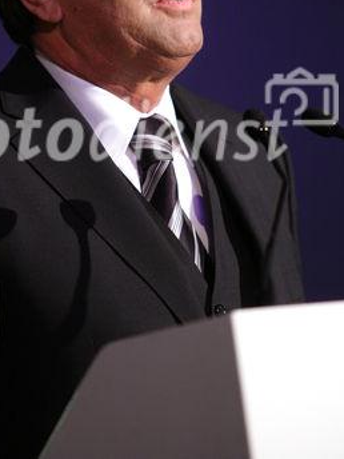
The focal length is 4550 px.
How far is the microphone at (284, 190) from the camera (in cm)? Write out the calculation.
Opposite edges: (252, 109), (271, 301)
Actual size across the view ≈ 16.2 cm
Size in the image = √((271 - 252)² + (301 - 109)²) = 193 px
Distance from the camera = focal length · actual size / size in the image = 4550 · 16.2 / 193 = 381.9 cm
